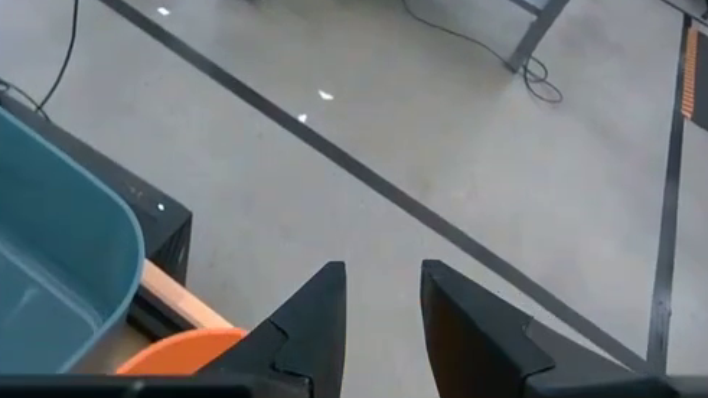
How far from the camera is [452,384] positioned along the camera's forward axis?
8.6 cm

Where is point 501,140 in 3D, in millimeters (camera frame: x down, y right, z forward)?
(-244, 611, 1958)

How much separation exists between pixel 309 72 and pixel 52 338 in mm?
1647

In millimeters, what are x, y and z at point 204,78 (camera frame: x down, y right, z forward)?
(-424, -528, 1627)

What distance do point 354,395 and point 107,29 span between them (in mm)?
1470

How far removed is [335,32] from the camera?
2.042 meters

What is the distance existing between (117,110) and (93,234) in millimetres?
1351

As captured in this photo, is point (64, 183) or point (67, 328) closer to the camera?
point (64, 183)

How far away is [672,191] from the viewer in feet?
7.025

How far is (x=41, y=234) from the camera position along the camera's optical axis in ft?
0.932

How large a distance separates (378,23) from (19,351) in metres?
2.147

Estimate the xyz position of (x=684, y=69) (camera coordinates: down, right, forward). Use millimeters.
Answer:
(-827, 2113, 3008)

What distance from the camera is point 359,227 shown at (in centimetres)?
146.0

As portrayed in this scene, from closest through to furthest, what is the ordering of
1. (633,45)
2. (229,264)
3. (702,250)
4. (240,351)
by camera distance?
(240,351) < (229,264) < (702,250) < (633,45)

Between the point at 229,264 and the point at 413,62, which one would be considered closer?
the point at 229,264

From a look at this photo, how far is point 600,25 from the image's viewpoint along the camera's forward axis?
118.45 inches

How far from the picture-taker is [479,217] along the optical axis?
165.3 centimetres

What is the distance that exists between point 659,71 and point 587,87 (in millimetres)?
788

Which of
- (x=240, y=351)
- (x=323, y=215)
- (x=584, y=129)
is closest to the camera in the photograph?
(x=240, y=351)

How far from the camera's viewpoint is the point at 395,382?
120.3 cm

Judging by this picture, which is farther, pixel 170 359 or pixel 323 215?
pixel 323 215

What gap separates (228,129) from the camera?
1523mm

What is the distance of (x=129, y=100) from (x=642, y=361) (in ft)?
6.035
